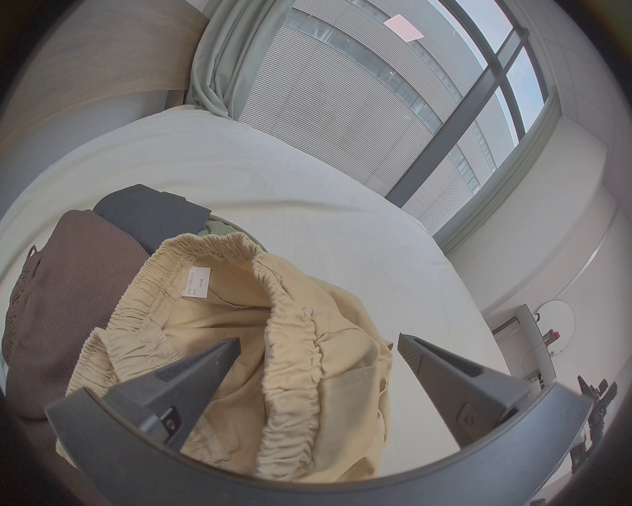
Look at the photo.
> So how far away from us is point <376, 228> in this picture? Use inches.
24.0 in
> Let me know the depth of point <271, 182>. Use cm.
41.6 cm
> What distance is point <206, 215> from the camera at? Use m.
0.196 m
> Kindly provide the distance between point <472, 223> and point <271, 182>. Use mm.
2019 mm
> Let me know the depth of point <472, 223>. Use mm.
1389 mm
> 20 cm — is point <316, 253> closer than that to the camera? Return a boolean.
false
